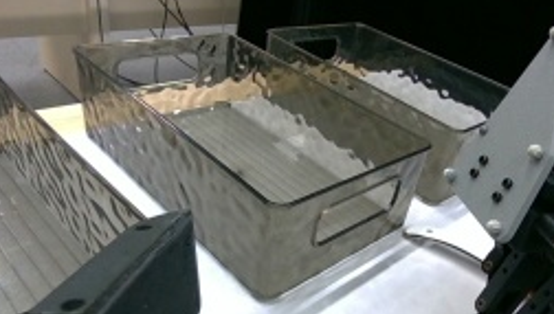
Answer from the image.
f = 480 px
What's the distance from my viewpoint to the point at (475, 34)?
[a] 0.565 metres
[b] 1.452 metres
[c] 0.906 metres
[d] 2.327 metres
c

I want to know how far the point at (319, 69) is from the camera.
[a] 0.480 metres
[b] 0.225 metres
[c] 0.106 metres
a

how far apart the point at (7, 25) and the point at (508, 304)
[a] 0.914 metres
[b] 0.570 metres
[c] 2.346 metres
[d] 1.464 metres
d

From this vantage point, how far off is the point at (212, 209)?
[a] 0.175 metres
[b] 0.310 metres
b

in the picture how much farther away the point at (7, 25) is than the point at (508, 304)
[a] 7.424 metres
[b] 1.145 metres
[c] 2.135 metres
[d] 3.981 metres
b

